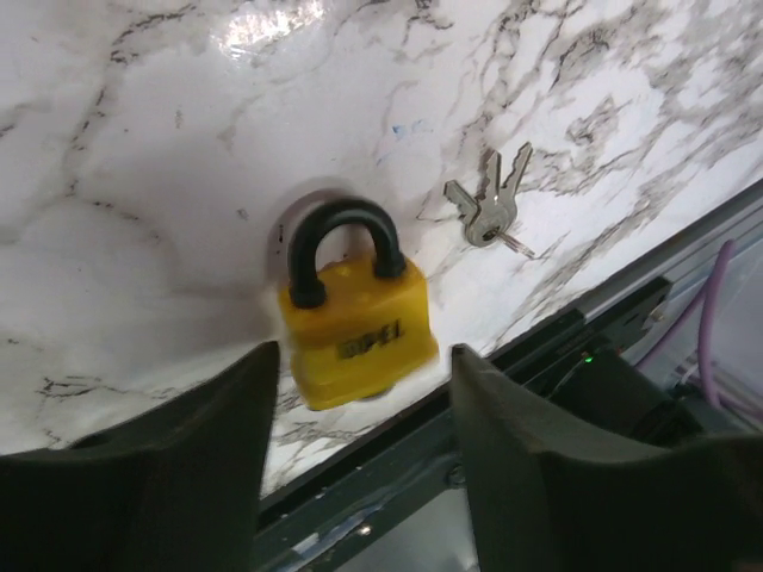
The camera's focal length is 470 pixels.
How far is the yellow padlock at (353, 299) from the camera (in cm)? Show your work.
Physical span ≈ 6.2 cm
Endpoints: (335, 201), (371, 394)
Span in the image = √((371 − 335)² + (394 − 201)²) = 196 px
Distance = focal length × physical span / span in the image = 470 × 6.2 / 196 = 14.9 cm
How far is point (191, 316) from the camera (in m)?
0.134
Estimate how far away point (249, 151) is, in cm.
11.3
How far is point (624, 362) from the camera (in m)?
0.317
